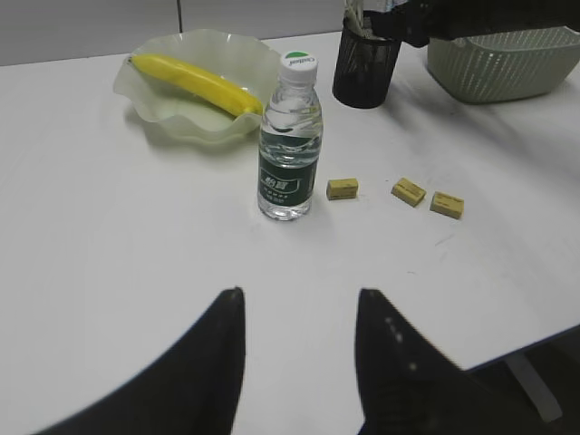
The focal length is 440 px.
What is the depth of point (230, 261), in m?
0.425
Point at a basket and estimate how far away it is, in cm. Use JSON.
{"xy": [497, 68], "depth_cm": 58.7}
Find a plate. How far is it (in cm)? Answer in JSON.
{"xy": [218, 41], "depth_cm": 61.1}
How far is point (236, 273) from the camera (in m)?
0.417
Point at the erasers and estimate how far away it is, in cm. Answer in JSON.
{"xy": [408, 190], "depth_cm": 49.4}
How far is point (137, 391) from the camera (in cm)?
7.2
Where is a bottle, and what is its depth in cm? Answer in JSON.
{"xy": [290, 145], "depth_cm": 39.2}
